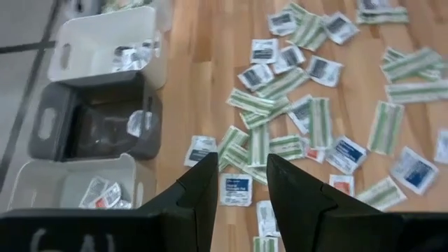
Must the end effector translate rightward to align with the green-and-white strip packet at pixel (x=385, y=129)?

yep

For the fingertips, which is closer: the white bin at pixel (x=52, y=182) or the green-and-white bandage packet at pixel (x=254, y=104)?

the green-and-white bandage packet

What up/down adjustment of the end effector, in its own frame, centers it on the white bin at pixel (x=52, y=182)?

0.164 meters down

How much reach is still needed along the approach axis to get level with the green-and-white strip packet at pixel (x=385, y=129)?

approx. 0.226 meters

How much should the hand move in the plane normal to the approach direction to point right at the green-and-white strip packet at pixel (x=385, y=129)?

0.234 meters to the right / 0.065 meters down

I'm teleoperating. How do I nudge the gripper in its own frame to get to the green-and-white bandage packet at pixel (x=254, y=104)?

0.039 meters to the right / 0.041 meters down / 0.288 meters forward

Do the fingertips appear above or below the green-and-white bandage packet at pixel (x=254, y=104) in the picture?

below

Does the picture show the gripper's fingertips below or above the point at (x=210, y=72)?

below

